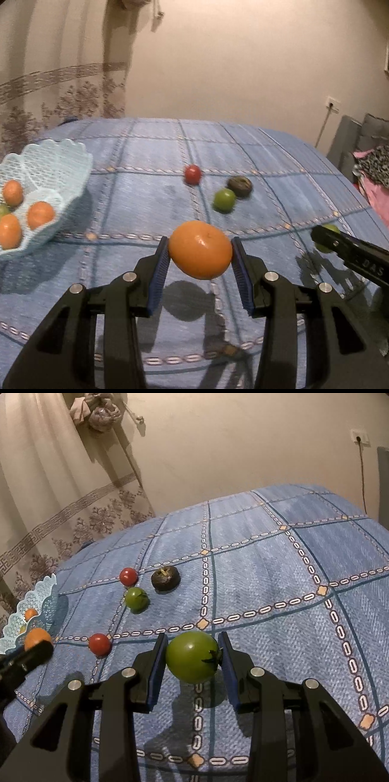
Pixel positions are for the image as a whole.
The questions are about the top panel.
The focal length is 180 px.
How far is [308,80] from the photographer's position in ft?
3.046

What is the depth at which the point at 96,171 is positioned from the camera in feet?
0.856

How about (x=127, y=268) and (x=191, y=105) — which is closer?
(x=127, y=268)

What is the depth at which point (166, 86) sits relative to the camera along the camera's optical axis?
947 millimetres

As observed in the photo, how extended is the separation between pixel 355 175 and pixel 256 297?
1605 mm

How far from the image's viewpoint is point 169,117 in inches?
42.23

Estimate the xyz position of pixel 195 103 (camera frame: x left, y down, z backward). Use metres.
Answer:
(-0.004, -0.558, -1.030)

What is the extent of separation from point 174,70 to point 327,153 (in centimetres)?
140.0

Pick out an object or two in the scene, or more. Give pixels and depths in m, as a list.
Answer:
- blue checked tablecloth (147, 185): 0.255 m
- pale blue lattice plastic basket (60, 167): 0.224 m
- round orange fruit (200, 253): 0.098 m

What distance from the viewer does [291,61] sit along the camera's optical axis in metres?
0.858

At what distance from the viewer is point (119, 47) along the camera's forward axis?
2.331 ft

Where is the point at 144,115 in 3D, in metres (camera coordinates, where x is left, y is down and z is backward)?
(0.313, -0.490, -1.045)

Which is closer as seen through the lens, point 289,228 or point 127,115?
point 289,228

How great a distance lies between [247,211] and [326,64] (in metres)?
1.453

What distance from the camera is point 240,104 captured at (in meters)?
1.051

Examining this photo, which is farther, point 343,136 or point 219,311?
point 343,136

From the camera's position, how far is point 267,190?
291 mm

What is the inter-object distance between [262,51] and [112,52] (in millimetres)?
881
